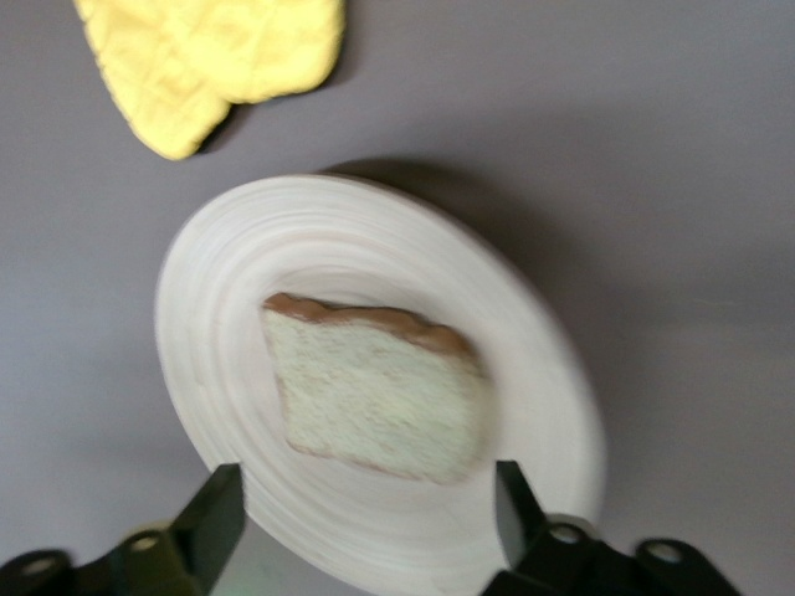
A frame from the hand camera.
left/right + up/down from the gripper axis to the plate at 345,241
Left 1.9 cm and up 8.0 cm
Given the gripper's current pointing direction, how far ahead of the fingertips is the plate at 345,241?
11.7 cm
